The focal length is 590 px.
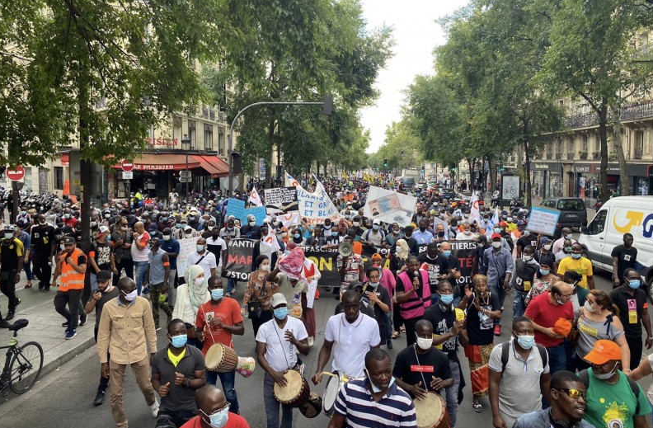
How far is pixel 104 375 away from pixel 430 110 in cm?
4184

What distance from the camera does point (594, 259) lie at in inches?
600

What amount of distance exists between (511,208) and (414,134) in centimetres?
2661

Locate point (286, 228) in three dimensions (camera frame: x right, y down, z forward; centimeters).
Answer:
(-108, 38, 1602)

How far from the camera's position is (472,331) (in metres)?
6.71

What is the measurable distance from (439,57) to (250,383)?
3451 cm

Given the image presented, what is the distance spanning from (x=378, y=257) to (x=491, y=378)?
4.92 meters

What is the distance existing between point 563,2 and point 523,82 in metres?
7.72

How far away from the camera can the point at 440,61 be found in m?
39.2

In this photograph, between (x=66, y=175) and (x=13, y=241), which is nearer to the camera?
(x=13, y=241)

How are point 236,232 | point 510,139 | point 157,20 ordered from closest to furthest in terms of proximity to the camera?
point 157,20, point 236,232, point 510,139

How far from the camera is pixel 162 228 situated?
15.3m

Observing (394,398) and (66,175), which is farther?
(66,175)

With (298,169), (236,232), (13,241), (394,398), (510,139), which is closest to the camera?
(394,398)

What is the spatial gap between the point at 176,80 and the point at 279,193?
945cm

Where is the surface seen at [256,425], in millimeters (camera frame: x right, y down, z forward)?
(-742, 2248, 6307)

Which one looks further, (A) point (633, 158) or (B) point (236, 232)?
(A) point (633, 158)

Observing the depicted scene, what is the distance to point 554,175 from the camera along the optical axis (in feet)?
179

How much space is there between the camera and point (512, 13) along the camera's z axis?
94.9 feet

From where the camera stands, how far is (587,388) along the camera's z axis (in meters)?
4.34

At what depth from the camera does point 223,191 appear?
45.0 metres

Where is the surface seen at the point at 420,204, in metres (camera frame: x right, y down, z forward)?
(3.30, -0.32, 20.91)

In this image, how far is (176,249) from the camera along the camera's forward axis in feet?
36.7
